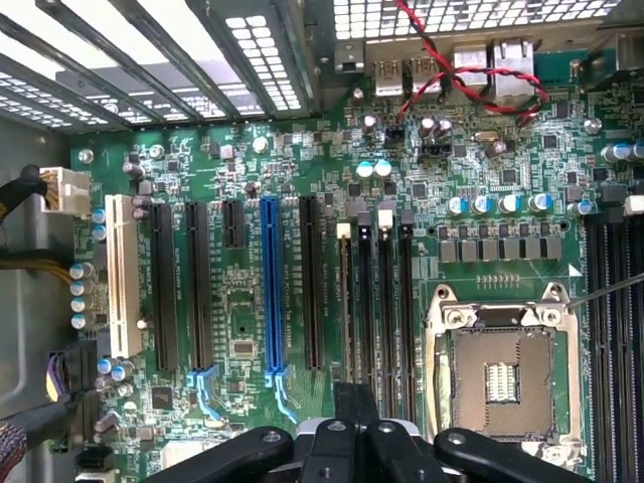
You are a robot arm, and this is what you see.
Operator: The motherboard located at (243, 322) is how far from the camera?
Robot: 21.7cm
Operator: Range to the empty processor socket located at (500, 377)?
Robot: 20.3cm
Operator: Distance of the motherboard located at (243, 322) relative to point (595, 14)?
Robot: 21.5cm
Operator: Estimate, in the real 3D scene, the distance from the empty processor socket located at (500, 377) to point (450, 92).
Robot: 14.7cm
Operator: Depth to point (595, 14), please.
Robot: 16.2cm
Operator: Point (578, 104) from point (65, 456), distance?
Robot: 33.2cm
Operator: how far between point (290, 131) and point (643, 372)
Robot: 21.6cm
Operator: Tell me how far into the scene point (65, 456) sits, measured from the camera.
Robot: 21.6cm
